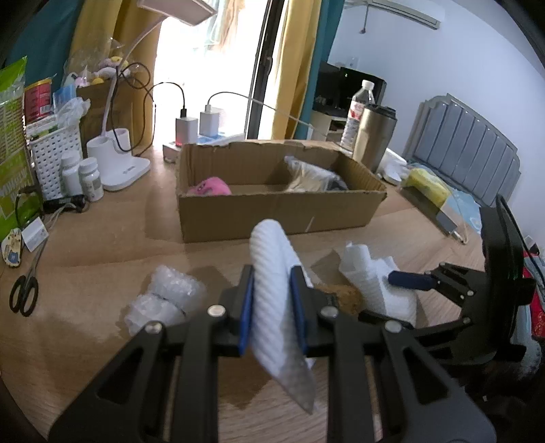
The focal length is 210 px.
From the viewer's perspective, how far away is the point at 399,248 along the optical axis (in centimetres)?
26.5

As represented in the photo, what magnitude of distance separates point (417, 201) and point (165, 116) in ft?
6.58

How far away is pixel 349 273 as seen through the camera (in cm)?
19.1

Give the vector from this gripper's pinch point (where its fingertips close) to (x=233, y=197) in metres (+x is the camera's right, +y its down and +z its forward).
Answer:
(-0.032, -0.055, 0.053)

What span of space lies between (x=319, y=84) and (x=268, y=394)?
183.3cm

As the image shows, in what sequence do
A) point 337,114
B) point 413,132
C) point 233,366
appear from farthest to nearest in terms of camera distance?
point 413,132, point 337,114, point 233,366

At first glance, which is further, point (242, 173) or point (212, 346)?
point (242, 173)

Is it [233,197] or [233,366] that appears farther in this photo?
[233,197]

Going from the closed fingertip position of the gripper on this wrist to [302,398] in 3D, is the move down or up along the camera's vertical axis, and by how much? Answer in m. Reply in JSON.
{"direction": "down", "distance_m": 0.037}

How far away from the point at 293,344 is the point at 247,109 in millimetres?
1413

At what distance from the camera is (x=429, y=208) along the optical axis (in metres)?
0.38

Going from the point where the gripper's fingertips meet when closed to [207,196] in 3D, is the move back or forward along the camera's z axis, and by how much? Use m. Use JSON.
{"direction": "forward", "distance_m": 0.044}

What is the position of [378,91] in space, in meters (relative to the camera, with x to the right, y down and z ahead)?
(0.962, -1.148, 1.420)

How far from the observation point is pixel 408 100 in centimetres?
149.6

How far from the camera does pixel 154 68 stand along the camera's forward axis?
35.8cm

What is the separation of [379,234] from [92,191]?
1.424ft

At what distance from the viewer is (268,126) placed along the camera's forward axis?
1054 mm

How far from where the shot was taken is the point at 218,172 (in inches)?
11.51

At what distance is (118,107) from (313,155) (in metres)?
0.38

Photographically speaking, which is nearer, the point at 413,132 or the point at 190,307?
the point at 190,307

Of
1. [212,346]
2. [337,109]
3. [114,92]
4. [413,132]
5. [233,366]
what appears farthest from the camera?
[413,132]

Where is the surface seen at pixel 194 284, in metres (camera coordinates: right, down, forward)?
(-0.058, 0.048, 0.146)

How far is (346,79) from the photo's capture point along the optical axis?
152.9 cm

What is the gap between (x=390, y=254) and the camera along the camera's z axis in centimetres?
25.4

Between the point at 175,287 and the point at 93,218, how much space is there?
0.617ft

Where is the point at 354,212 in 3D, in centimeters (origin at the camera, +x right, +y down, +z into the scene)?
(10.8, -1.1, 25.5)

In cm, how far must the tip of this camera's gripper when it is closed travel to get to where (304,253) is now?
11.1
